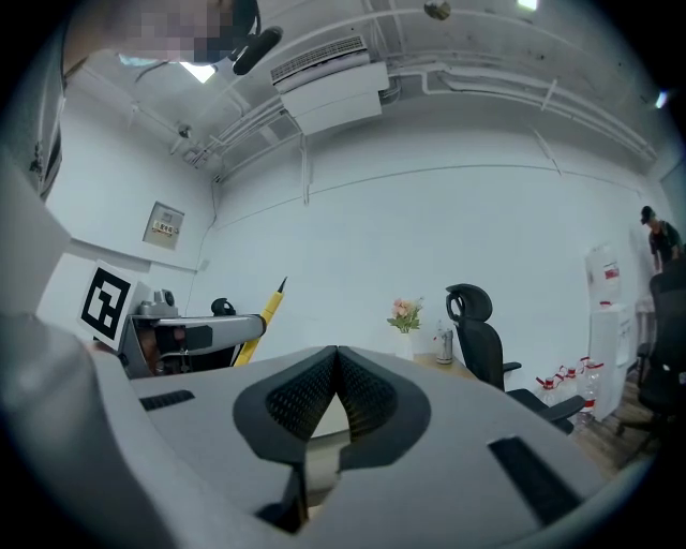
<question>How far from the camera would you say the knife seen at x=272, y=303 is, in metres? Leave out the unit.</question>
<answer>0.171</answer>
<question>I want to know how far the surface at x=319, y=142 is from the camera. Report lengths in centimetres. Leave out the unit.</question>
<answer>165.6</answer>
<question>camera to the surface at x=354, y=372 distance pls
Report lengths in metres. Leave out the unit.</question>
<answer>0.085</answer>
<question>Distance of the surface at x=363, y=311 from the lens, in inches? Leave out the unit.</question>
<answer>43.7</answer>
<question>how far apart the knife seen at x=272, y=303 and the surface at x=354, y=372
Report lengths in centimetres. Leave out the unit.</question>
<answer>12.2</answer>
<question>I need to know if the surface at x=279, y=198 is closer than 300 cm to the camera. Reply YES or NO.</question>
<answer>YES</answer>
